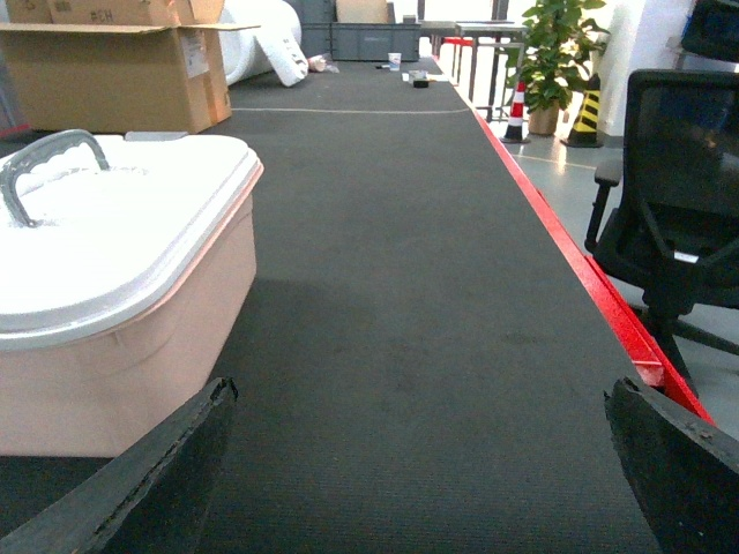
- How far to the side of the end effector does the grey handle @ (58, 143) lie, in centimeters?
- 25.6 centimeters left to line up with the grey handle @ (58, 143).
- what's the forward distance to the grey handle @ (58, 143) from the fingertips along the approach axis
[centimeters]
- I'd say 27.7 centimeters.
